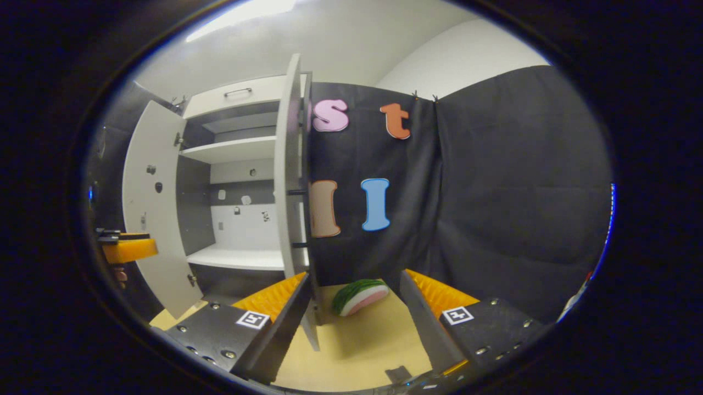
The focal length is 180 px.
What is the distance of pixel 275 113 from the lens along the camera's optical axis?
0.564m

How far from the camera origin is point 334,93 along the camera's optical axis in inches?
33.44

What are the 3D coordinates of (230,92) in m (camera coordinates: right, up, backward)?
(-0.444, 0.452, -0.400)

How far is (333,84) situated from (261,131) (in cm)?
57.1

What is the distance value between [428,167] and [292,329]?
107.4 centimetres

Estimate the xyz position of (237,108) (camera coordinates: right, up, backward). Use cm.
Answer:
(-41.1, 37.8, -44.6)

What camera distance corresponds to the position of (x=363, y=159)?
90.3 centimetres

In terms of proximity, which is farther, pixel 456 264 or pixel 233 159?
pixel 456 264

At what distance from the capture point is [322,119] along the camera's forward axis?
2.719 feet

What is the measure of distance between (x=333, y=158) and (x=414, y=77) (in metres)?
1.449

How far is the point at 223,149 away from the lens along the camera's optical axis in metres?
0.475

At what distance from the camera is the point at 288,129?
0.859 feet

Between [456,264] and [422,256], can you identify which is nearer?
[456,264]

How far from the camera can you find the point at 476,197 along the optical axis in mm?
761

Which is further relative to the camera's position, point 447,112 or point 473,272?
point 447,112

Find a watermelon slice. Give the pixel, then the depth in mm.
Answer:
[360,296], 667 mm

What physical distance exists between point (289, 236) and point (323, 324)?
24.91 inches

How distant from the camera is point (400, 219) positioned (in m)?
0.976

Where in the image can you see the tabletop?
(362,340)
